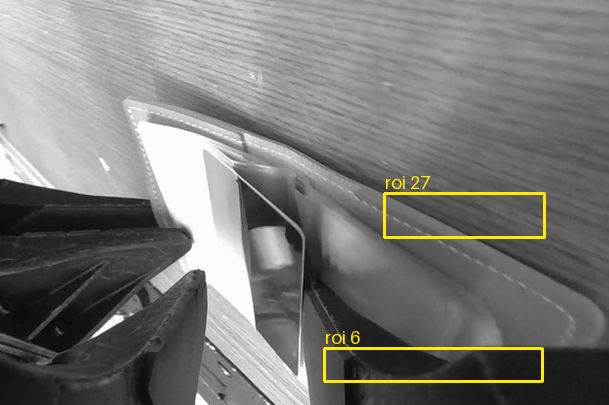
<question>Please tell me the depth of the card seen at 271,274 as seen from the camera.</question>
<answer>147 mm</answer>
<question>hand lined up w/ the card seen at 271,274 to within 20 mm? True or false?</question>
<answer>True</answer>
